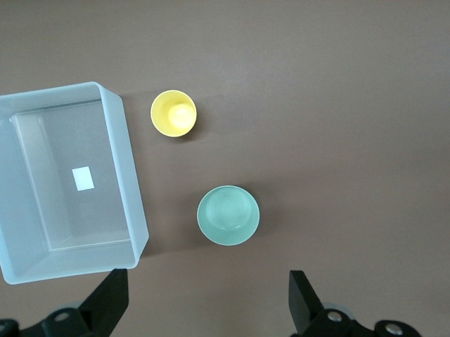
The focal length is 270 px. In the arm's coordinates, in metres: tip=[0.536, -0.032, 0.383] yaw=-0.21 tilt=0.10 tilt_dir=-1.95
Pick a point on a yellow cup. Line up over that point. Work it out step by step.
Yellow cup: at (172, 111)
Where the gripper would land: (225, 165)
Gap right in the picture ≈ -0.101 m
Gap up in the picture ≈ 0.108 m
Picture right, in the arm's axes = (cos(yaw), sin(yaw)) = (cos(-0.21), sin(-0.21)) = (0.978, -0.208)
Picture up, in the arm's axes = (-sin(yaw), cos(yaw)) = (0.208, 0.978)
Move = gap right × picture right + gap up × picture up = -0.101 × (0.978, -0.208) + 0.108 × (0.208, 0.978) = (-0.076, 0.127) m
Goal = tip + move = (0.536, -0.032) + (-0.076, 0.127) = (0.460, 0.095) m
Distance to move = √((-0.076)² + 0.127²) = 0.148 m
Lined up before moving (within 0.02 m)? 0.148 ≥ 0.02, so no
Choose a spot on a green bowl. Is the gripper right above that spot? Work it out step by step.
Green bowl: at (228, 210)
Where the gripper would land: (225, 165)
Gap right in the picture ≈ 0.005 m
Gap up in the picture ≈ -0.094 m
Picture right, in the arm's axes = (cos(yaw), sin(yaw)) = (cos(-0.21), sin(-0.21)) = (0.978, -0.208)
Picture up, in the arm's axes = (-sin(yaw), cos(yaw)) = (0.208, 0.978)
Move = gap right × picture right + gap up × picture up = 0.005 × (0.978, -0.208) + (-0.094) × (0.208, 0.978) = (-0.015, -0.093) m
Goal = tip + move = (0.536, -0.032) + (-0.015, -0.093) = (0.521, -0.125) m
Distance to move = √((-0.015)² + (-0.093)²) = 0.094 m
Lined up (within 0.02 m)? 0.094 ≥ 0.02, so no
